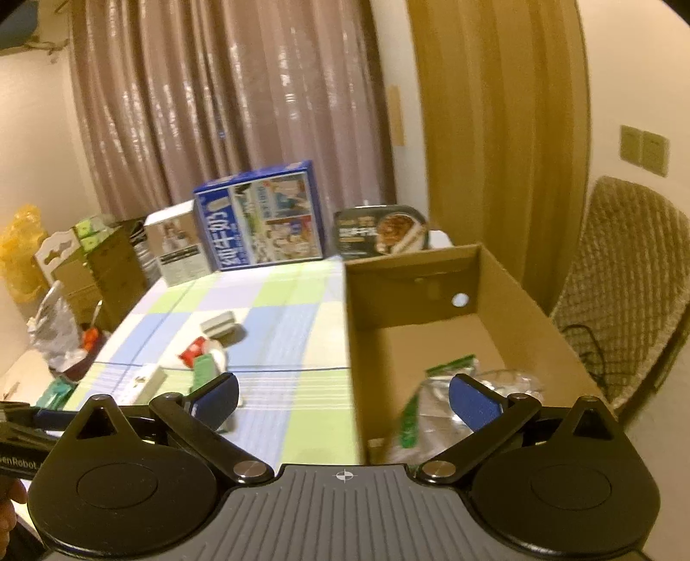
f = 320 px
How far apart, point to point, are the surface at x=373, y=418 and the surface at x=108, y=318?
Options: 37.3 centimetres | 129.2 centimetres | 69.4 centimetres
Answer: 129.2 centimetres
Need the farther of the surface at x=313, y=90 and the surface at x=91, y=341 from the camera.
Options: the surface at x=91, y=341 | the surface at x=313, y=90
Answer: the surface at x=313, y=90
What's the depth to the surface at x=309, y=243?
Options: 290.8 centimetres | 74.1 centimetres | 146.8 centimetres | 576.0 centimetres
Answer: 74.1 centimetres
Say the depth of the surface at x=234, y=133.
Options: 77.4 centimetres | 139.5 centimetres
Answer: 139.5 centimetres
